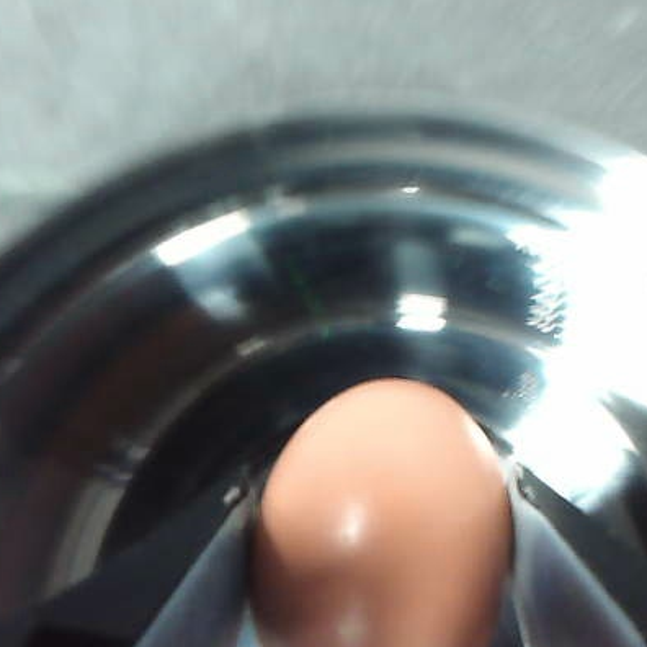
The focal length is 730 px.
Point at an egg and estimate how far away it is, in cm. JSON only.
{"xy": [384, 541], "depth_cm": 10.1}
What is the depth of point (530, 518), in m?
0.111
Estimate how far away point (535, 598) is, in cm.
10.9
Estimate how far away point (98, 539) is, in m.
0.226
